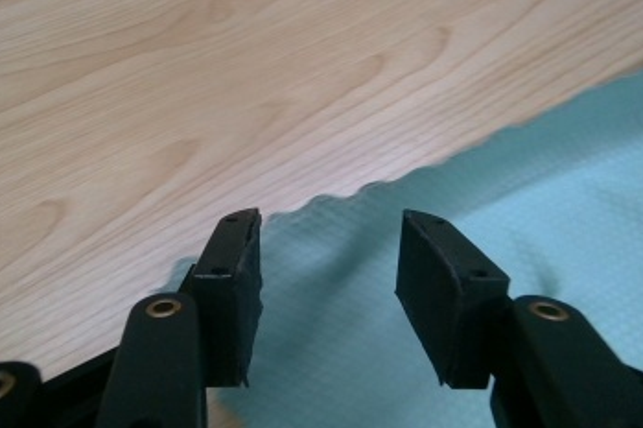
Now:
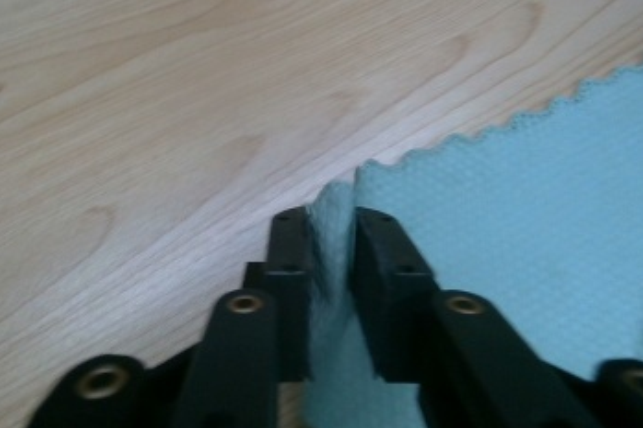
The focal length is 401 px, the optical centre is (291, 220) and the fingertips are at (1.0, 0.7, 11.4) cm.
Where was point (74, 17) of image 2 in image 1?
[39, 38]
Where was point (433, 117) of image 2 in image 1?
[350, 123]
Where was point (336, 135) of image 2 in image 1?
[264, 138]
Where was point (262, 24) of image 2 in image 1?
[206, 45]
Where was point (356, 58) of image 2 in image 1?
[286, 73]
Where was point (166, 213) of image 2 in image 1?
[111, 205]
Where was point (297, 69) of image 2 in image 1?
[234, 82]
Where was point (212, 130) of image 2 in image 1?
[156, 134]
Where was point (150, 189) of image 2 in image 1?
[97, 185]
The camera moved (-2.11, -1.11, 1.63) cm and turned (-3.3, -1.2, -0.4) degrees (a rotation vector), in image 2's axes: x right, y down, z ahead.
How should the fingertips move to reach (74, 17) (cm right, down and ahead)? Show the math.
Match in image 1: (39, 38)
Lens distortion: small
Corrected for the turn = (39, 38) rotated by (3.3, 1.2, 0.4) degrees = (45, 10)
Parallax in x = 45 - 74 = -29 px
Pixels from centre = 45 - 291 = -246 px
Depth = (focal length · move right - pixels from centre · move ahead) / parallax = (401 · (-2.11) - (-246) · 1.63) / (-29) = (-846.11 - (-400.98)) / (-29) = -445.13 / (-29) = 15.3 cm
Right of the camera = (x - centre x) · depth / focal length = (74 - 291) · 15.3 / 401 = -8.3 cm
Down from the camera = (y - centre y) · depth / focal length = (17 - 220) · 15.3 / 401 = -7.7 cm
From the fingertips = (right, down, depth) - fingertips = (-8.3, -7.7, 15.3) - (1.0, 0.7, 11.4) = (-9.3, -8.4, 3.9) cm
If I closed now, would that point be between the fingertips? no
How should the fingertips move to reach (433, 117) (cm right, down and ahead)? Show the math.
Match in image 1: (350, 123)
Lens distortion: small
Corrected for the turn = (350, 123) rotated by (3.3, 1.2, 0.4) degrees = (360, 98)
Parallax in x = 360 - 433 = -73 px
Pixels from centre = 360 - 291 = 69 px
Depth = (focal length · move right - pixels from centre · move ahead) / parallax = (401 · (-2.11) - 69 · 1.63) / (-73) = (-846.11 - 112.47) / (-73) = -958.58 / (-73) = 13.1 cm
Right of the camera = (x - centre x) · depth / focal length = (433 - 291) · 13.1 / 401 = 4.6 cm
Down from the camera = (y - centre y) · depth / focal length = (117 - 220) · 13.1 / 401 = -3.4 cm
From the fingertips = (right, down, depth) - fingertips = (4.6, -3.4, 13.1) - (1.0, 0.7, 11.4) = (3.6, -4.1, 1.7) cm
If I closed now, would that point be between the fingertips? no
